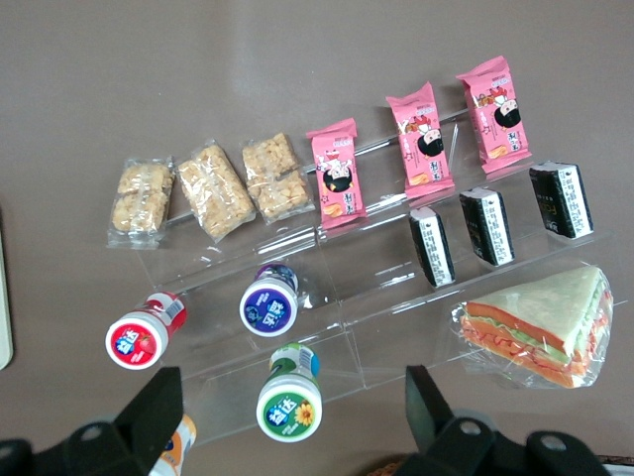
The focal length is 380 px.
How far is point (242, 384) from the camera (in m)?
0.560
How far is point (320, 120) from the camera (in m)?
0.493
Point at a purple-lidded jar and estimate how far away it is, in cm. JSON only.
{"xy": [269, 301], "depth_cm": 36.0}
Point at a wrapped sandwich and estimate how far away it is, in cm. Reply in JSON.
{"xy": [540, 322], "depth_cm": 30.4}
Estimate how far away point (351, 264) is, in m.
0.527
